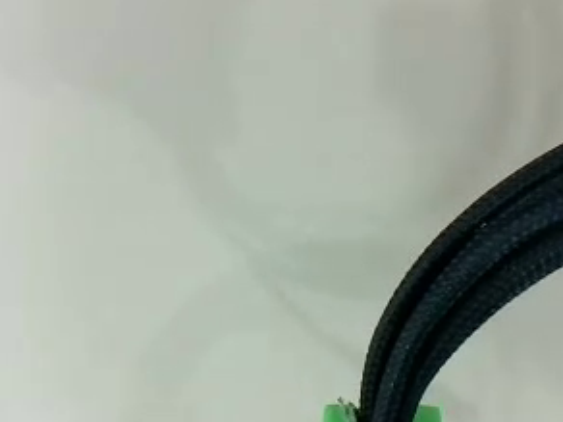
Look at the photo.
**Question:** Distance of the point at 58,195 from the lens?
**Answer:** ~10.5 inches

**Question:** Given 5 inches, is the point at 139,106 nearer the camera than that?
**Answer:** no

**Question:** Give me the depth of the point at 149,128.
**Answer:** ~9.9 inches

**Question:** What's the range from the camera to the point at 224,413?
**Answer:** ~11.3 inches

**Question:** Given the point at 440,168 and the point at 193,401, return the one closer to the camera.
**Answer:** the point at 440,168

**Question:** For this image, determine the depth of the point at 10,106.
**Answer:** ~10.1 inches

